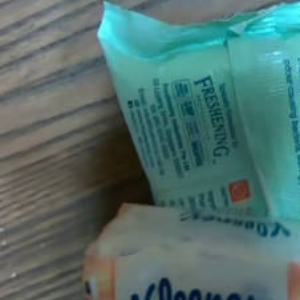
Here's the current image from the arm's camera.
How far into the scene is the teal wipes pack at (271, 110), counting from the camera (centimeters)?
About 9.8 centimeters
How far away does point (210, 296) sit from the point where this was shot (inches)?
About 3.2 inches
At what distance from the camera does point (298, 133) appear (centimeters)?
About 9.9 centimeters
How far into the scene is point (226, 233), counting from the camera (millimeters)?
About 89 millimeters
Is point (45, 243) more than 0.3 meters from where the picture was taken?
Nope
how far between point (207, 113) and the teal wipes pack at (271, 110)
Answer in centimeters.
About 1.5 centimeters
